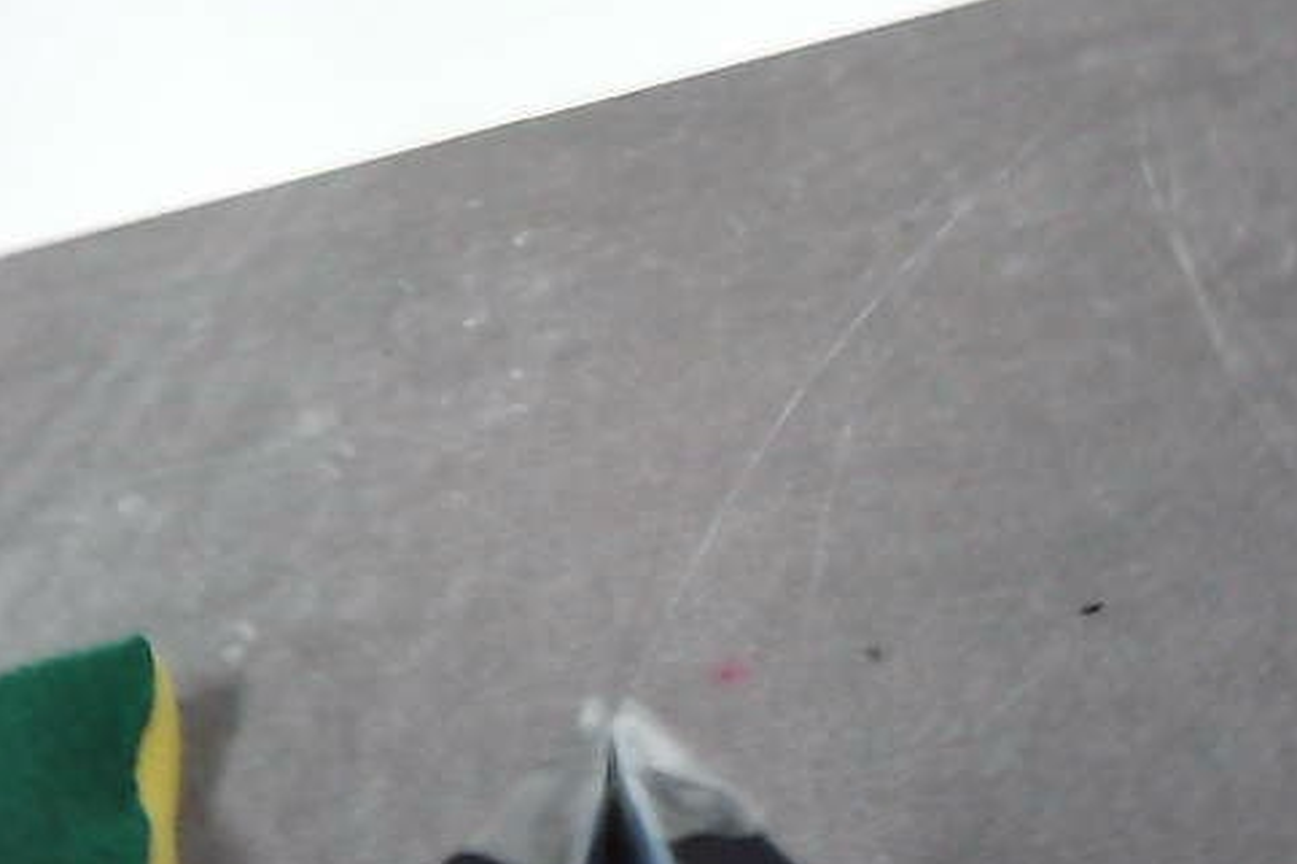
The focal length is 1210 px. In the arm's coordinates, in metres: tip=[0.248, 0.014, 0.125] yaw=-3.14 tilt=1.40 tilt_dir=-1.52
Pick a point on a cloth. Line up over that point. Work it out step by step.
Cloth: at (22, 841)
Going straight down, the gripper lands: below the image
Offset right in the image ≈ -0.159 m
Offset up in the image ≈ 0.098 m
Image right, in the arm's axes = (cos(yaw), sin(yaw)) = (cos(-3.14), sin(-3.14)) = (-1.000, -0.002)
Image up, in the arm's axes = (-sin(yaw), cos(yaw)) = (0.002, -1.000)
Move = offset right * image right + offset up * image up = -0.159 * (-1.000, -0.002) + 0.098 * (0.002, -1.000) = (0.159, -0.098) m
New position = tip + move = (0.248, 0.014) + (0.159, -0.098) = (0.407, -0.084) m
Distance to move = sqrt(0.159^2 + (-0.098)^2) = 0.187 m
Already lined up (within 0.02 m)? 0.187 >= 0.02, so no
